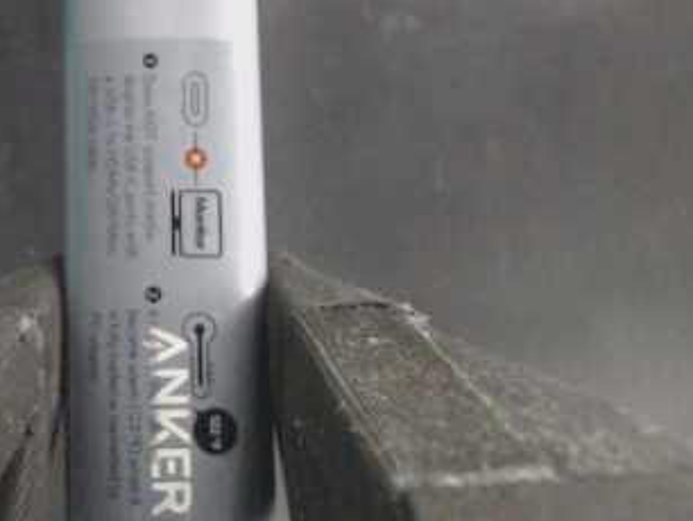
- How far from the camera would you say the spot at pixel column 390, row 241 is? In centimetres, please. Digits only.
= 33.4
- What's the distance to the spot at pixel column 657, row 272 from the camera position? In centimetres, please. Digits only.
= 33.9
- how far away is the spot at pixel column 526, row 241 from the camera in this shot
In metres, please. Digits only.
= 0.336
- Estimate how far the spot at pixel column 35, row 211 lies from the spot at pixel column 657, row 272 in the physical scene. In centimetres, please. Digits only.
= 14.3
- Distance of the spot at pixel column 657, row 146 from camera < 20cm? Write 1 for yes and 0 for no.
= 0
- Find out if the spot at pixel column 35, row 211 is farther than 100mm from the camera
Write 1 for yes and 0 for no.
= 1
